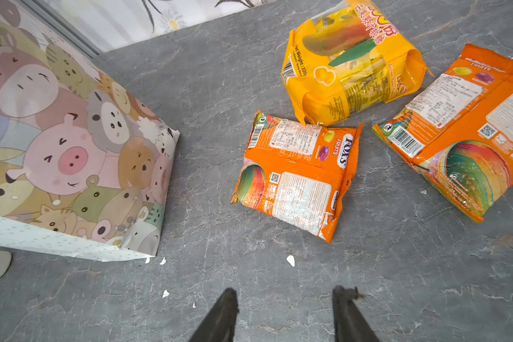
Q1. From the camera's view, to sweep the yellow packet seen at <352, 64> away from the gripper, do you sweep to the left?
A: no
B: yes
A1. A

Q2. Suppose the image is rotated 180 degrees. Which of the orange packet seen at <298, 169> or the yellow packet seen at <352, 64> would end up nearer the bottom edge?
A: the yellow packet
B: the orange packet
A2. A

